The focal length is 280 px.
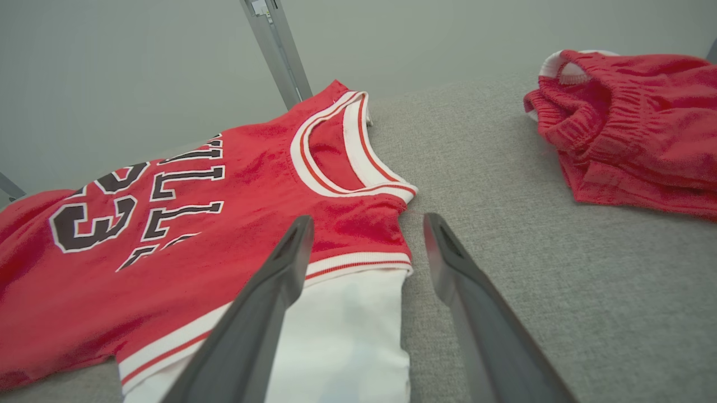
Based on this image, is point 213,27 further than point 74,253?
Yes

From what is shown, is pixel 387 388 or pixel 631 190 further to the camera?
pixel 631 190

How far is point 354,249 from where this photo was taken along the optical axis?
154 mm

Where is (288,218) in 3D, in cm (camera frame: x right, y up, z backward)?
(-4.6, -1.2, -18.4)

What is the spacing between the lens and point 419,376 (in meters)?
0.12

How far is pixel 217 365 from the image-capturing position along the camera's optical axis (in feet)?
0.18

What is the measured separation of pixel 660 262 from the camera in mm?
128

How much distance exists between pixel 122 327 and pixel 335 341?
12.9 centimetres

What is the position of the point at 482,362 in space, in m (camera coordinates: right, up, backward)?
(0.028, -0.036, -0.061)

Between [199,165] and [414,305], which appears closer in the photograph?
[414,305]

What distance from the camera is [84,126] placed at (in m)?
0.71

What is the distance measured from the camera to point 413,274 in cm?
15.2

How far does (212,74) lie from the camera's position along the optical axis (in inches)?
24.67

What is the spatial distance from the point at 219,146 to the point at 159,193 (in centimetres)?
6.4

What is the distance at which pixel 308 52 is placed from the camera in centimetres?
60.6

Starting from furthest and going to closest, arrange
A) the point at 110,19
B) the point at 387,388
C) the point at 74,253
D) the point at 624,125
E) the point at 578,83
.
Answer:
the point at 110,19
the point at 74,253
the point at 578,83
the point at 624,125
the point at 387,388

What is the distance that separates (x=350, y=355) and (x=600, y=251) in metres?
0.14

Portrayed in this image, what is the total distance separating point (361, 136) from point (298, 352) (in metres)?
0.18

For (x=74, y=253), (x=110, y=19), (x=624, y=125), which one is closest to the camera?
(x=624, y=125)

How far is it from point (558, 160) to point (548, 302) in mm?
110

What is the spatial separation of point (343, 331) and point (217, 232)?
0.12 meters

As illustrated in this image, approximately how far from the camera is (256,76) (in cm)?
63.1

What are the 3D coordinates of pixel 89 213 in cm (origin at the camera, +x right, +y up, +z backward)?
(-23.9, -1.2, -23.8)
